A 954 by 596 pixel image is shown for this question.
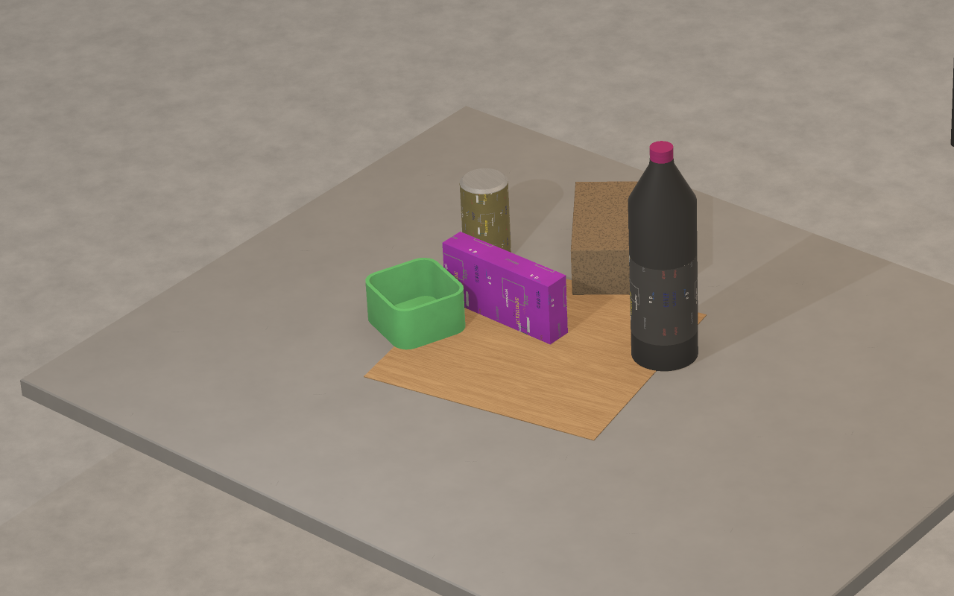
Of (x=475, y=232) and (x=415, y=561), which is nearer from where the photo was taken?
(x=415, y=561)

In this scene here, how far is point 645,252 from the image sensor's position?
4272 millimetres

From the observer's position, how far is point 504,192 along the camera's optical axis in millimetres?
4550

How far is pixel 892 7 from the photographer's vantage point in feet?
22.125

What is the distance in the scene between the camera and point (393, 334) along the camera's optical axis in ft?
14.528

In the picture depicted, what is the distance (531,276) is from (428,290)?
0.626ft

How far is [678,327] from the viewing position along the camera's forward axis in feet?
14.198

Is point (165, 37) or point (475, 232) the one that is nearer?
point (475, 232)

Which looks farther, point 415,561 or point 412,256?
point 412,256

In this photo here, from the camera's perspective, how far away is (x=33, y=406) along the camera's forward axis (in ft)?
18.539

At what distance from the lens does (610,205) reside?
4.585m

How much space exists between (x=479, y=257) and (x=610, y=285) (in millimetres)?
194

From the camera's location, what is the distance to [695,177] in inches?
244.22

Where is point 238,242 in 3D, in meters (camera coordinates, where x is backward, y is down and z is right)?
(-6.077, -0.101, -0.432)

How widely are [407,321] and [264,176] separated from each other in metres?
1.910

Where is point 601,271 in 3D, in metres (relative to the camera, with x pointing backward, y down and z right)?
(-4.505, -0.036, 0.168)

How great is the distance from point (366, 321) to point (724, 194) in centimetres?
177.2
